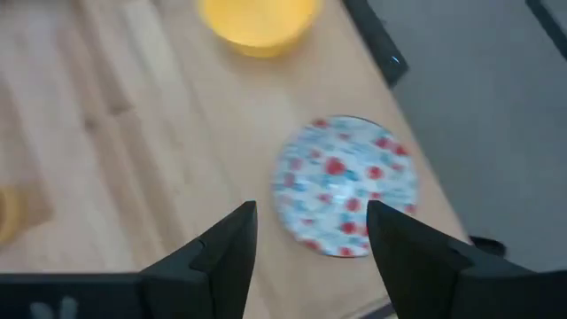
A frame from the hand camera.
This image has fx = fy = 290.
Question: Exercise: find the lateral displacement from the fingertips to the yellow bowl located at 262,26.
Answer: Left: 3.4 cm

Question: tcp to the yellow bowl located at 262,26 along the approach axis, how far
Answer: 23.7 cm

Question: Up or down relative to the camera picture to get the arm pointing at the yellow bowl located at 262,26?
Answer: Up

